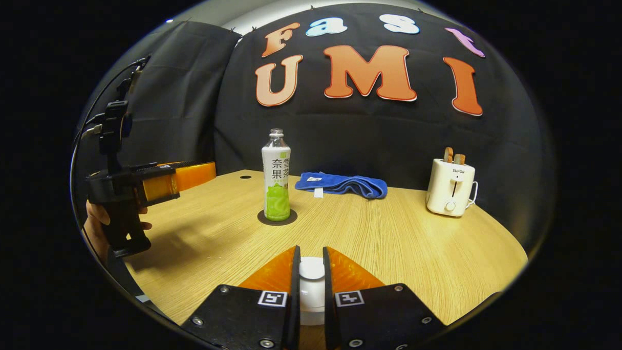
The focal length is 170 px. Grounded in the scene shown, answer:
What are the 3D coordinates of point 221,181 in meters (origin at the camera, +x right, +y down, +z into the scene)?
(-0.393, 0.033, 0.640)

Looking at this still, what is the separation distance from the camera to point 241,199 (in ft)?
1.501

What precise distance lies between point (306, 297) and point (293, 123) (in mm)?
683

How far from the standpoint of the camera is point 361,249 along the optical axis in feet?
0.792

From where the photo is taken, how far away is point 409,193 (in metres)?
0.513

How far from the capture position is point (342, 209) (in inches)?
16.60

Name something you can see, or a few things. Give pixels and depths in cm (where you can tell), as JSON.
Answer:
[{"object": "dark coaster", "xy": [291, 218], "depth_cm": 35.7}, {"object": "toaster", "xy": [450, 187]}, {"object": "white teacup lid", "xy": [312, 275], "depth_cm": 9.9}, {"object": "wood-grain desk", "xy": [390, 245], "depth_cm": 24.2}, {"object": "folded blue towel", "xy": [341, 184], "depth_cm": 55.1}]

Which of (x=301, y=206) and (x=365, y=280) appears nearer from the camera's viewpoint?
(x=365, y=280)

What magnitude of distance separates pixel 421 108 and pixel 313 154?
477 mm

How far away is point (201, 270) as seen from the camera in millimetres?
156

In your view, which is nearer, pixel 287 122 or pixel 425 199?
pixel 425 199

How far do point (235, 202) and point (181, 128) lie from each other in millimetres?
703

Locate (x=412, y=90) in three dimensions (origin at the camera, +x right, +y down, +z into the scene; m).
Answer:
(0.352, -0.334, 0.410)

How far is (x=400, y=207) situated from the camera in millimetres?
411

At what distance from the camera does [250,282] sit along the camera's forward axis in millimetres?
81

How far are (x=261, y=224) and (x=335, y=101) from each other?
54.0 cm

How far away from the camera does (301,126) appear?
25.79 inches

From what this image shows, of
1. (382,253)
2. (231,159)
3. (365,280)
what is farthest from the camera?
(231,159)
